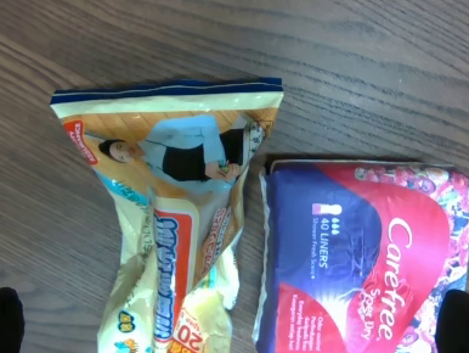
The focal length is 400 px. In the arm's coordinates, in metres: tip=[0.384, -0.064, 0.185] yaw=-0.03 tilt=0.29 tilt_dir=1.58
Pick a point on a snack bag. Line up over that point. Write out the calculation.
Snack bag: pixel (167, 139)
Spot straight below the gripper: (224, 200)
Offset right in the image: about -0.032 m
Offset up in the image: about 0.031 m
Image right, in the arm's axes = (cos(yaw), sin(yaw)) = (cos(-0.03), sin(-0.03)) = (1.000, -0.030)
Image up, in the arm's axes = (-sin(yaw), cos(yaw)) = (0.030, 1.000)
Move = offset right * image right + offset up * image up = -0.032 * (1.000, -0.030) + 0.031 * (0.030, 1.000) = (-0.031, 0.032) m
Goal = tip + move = (0.384, -0.064) + (-0.031, 0.032) = (0.353, -0.032) m
Length of the move = sqrt((-0.031)^2 + 0.032^2) = 0.045 m
Lined up to begin with (within 0.02 m)? 0.045 >= 0.02, so no
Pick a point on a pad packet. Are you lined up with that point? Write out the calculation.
Pad packet: pixel (369, 220)
Spot straight below the gripper: (224, 200)
Offset right in the image: about 0.084 m
Offset up in the image: about -0.014 m
Image right, in the arm's axes = (cos(yaw), sin(yaw)) = (cos(-0.03), sin(-0.03)) = (1.000, -0.030)
Image up, in the arm's axes = (-sin(yaw), cos(yaw)) = (0.030, 1.000)
Move = offset right * image right + offset up * image up = 0.084 * (1.000, -0.030) + (-0.014) * (0.030, 1.000) = (0.084, -0.017) m
Goal = tip + move = (0.384, -0.064) + (0.084, -0.017) = (0.468, -0.081) m
Length of the move = sqrt(0.084^2 + (-0.017)^2) = 0.086 m
Lined up (within 0.02 m)? 0.086 >= 0.02, so no
